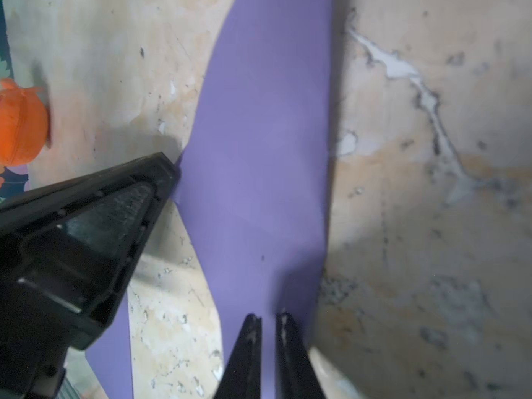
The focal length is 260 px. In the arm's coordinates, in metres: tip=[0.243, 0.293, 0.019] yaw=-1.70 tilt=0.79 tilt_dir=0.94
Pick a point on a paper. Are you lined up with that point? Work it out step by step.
Paper: at (263, 137)
Where the gripper would land if it went straight down: (280, 313)
Error right in the image ~ -0.007 m
Error up in the image ~ 0.066 m
Image right, in the arm's axes = (cos(yaw), sin(yaw)) = (cos(-1.70), sin(-1.70)) = (-0.129, -0.992)
Image up, in the arm's axes = (-sin(yaw), cos(yaw)) = (0.992, -0.129)
Move = error right * image right + error up * image up = -0.007 * (-0.129, -0.992) + 0.066 * (0.992, -0.129) = (0.066, -0.002) m
Goal = tip + move = (0.243, 0.293) + (0.066, -0.002) = (0.309, 0.291) m
Length of the move = sqrt(0.066**2 + (-0.002)**2) = 0.066 m
Lined up (within 0.02 m)? 0.066 >= 0.02, so no
